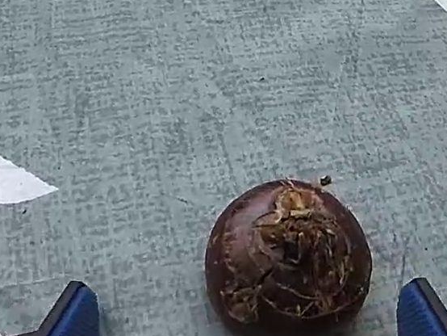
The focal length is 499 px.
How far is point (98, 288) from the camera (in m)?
0.12
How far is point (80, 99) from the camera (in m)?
0.16
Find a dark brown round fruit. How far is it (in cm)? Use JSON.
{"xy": [290, 263], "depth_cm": 11.1}
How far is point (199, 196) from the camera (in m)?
0.14
